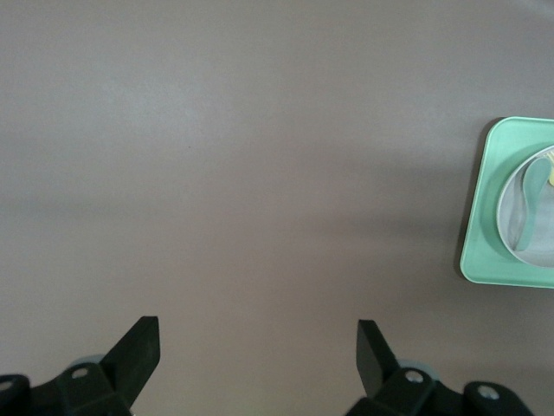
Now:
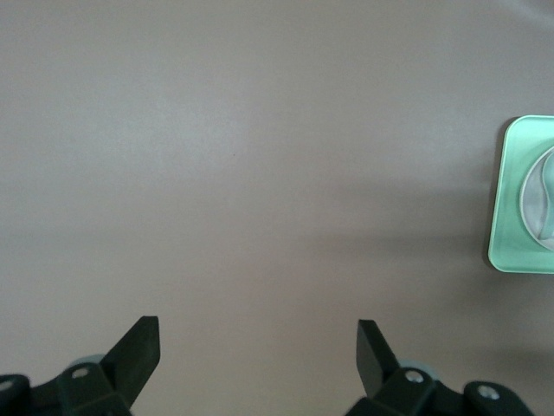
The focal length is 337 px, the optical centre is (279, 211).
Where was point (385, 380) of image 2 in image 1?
on the gripper
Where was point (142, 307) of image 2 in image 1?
[90, 305]
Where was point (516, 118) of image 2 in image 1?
[500, 118]
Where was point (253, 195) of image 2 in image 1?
[209, 192]
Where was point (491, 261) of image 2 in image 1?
[462, 271]
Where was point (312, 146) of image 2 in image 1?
[274, 141]
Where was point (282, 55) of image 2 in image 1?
[243, 36]
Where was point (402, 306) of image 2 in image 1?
[366, 314]
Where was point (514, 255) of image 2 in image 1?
[487, 266]
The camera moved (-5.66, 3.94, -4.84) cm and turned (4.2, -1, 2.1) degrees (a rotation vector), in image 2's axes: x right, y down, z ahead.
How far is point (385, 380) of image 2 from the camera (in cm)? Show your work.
Match in image 1: it moves with the camera, so can't triangulate
Depth ~ 10.9 cm
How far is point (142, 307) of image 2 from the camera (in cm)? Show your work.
Match in image 1: (90, 305)
Lens distortion: small
Without the rotation = (90, 305) rotated by (-4.2, 1, -2.1) degrees = (97, 338)
Disparity in x = 97 - 142 = -45 px
Pixels from centre = 97 - 279 = -182 px
Depth = (focal length * move right - pixels from centre * move ahead) / disparity = (337 * (-5.66) - (-182) * (-4.84)) / (-45) = (-1907.42 - 880.88) / (-45) = -2788.3 / (-45) = 62.0 cm
